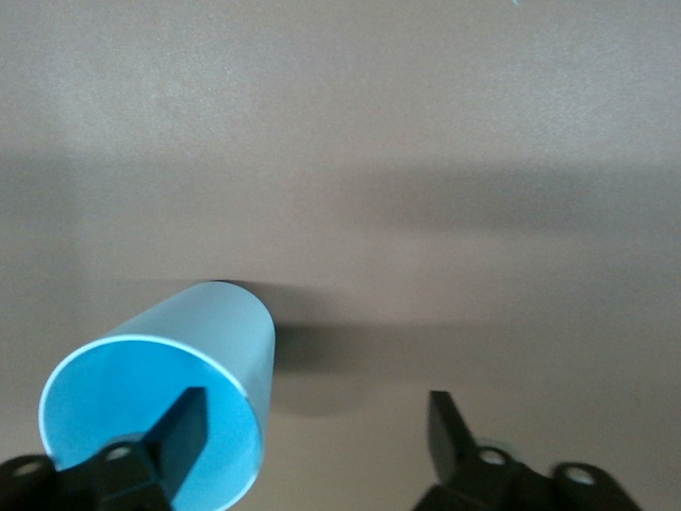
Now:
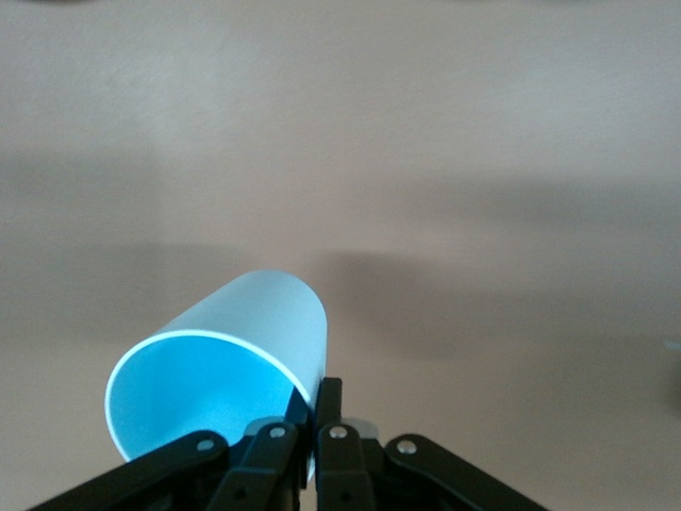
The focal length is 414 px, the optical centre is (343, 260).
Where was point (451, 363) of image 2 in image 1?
[501, 429]
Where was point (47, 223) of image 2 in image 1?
out of view
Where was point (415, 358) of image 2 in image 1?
hidden
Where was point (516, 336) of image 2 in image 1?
[594, 391]
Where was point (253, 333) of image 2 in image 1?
moved
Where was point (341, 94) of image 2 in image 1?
[337, 41]
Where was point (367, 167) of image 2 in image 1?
[379, 153]
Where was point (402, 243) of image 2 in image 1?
[432, 263]
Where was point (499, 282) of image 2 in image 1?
[572, 317]
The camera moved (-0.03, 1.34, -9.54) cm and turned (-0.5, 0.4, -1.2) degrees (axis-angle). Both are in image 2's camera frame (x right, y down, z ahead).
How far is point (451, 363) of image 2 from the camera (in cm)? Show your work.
Match in image 1: (501, 429)
Lens distortion: small
With the camera's turn undone = (501, 429) rotated by (0.5, -0.4, 1.2) degrees = (494, 428)
Disparity in y = 428 - 363 = 65 px
Pixels from centre = 428 - 260 = 168 px
Depth = (focal length · move down - pixels from centre · move ahead) / disparity = (414 · 1.34 - 168 · (-9.54)) / 65 = (554.76 - (-1602.72)) / 65 = 2157.48 / 65 = 33.2 cm
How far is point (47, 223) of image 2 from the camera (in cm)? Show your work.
Match in image 1: out of view, so can't triangulate
Estimated depth ≈ 30.4 cm
